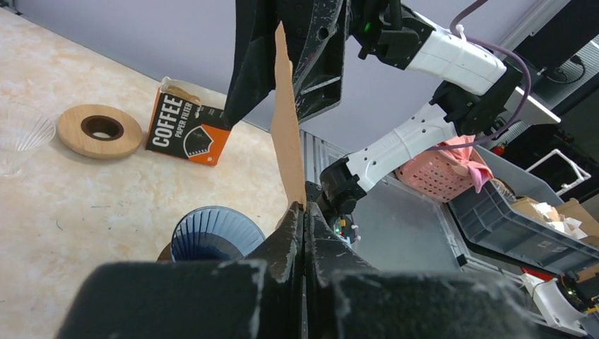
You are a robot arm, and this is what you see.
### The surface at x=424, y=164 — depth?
Somewhere near 0.945 metres.

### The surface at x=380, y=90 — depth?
Somewhere near 0.816 metres.

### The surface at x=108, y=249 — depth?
Somewhere near 0.414 metres.

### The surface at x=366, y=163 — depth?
Somewhere near 0.564 metres.

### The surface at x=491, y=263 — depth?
Somewhere near 0.969 metres.

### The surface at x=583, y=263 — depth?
Somewhere near 1.120 metres.

